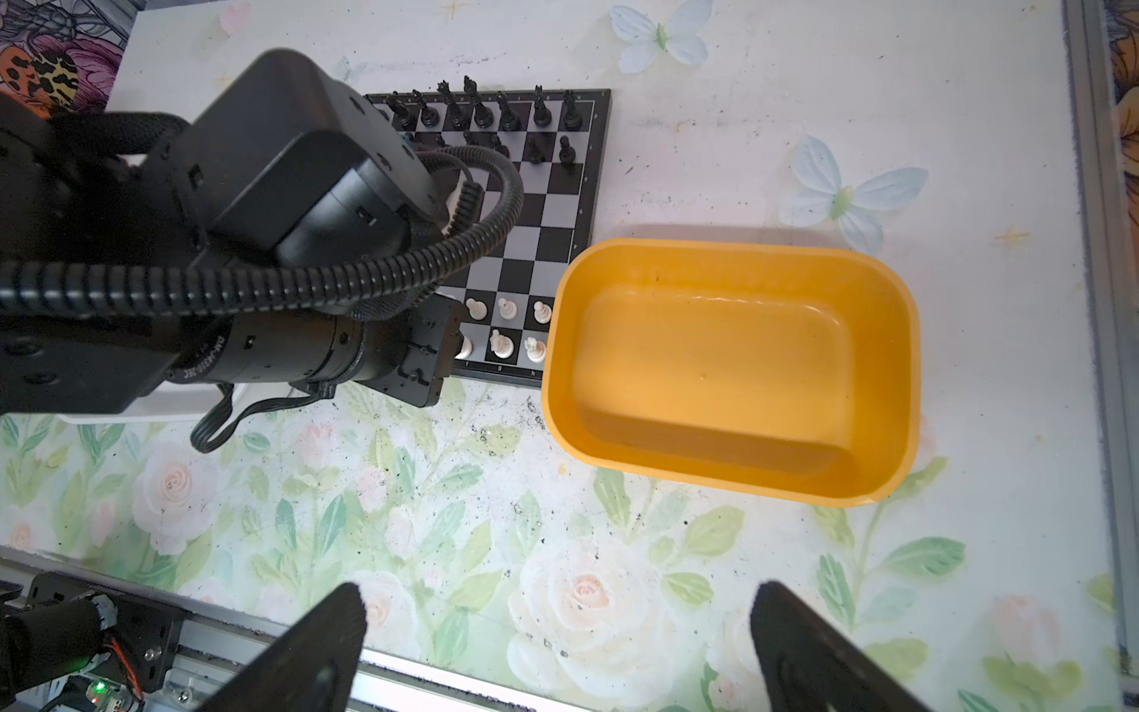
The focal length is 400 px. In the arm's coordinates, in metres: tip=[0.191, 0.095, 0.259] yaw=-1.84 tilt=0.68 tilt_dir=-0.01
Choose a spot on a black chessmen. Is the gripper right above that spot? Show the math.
Black chessmen: pixel (543, 117)
Where the gripper would land: (616, 497)
Offset right in the image ≈ -0.058 m
Offset up in the image ≈ 0.342 m
Image right, in the arm's axes = (cos(yaw), sin(yaw)) = (cos(-1.84), sin(-1.84)) = (-0.266, -0.964)
Image up, in the arm's axes = (-sin(yaw), cos(yaw)) = (0.964, -0.266)
Move = offset right × image right + offset up × image up = -0.058 × (-0.266, -0.964) + 0.342 × (0.964, -0.266) = (0.345, -0.035) m
New position = tip + move = (0.191, 0.095) + (0.345, -0.035) = (0.536, 0.060) m
Distance to move = √(0.345² + (-0.035)²) = 0.347 m
Lined up (within 0.02 m)? 0.347 ≥ 0.02, so no
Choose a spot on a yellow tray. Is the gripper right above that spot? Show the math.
Yellow tray: pixel (733, 362)
Where the gripper would land: (616, 497)
Offset right in the image ≈ 0.102 m
Offset up in the image ≈ 0.104 m
Image right, in the arm's axes = (cos(yaw), sin(yaw)) = (cos(-1.84), sin(-1.84)) = (-0.266, -0.964)
Image up, in the arm's axes = (-sin(yaw), cos(yaw)) = (0.964, -0.266)
Move = offset right × image right + offset up × image up = 0.102 × (-0.266, -0.964) + 0.104 × (0.964, -0.266) = (0.073, -0.126) m
New position = tip + move = (0.191, 0.095) + (0.073, -0.126) = (0.264, -0.031) m
Distance to move = √(0.073² + (-0.126)²) = 0.146 m
Lined up (within 0.02 m)? 0.146 ≥ 0.02, so no
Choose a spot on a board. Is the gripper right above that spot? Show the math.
Board: pixel (519, 273)
Where the gripper would land: (616, 497)
Offset right in the image ≈ -0.083 m
Offset up in the image ≈ 0.192 m
Image right, in the arm's axes = (cos(yaw), sin(yaw)) = (cos(-1.84), sin(-1.84)) = (-0.266, -0.964)
Image up, in the arm's axes = (-sin(yaw), cos(yaw)) = (0.964, -0.266)
Move = offset right × image right + offset up × image up = -0.083 × (-0.266, -0.964) + 0.192 × (0.964, -0.266) = (0.207, 0.029) m
New position = tip + move = (0.191, 0.095) + (0.207, 0.029) = (0.398, 0.124) m
Distance to move = √(0.207² + 0.029²) = 0.209 m
Lined up (within 0.02 m)? 0.209 ≥ 0.02, so no
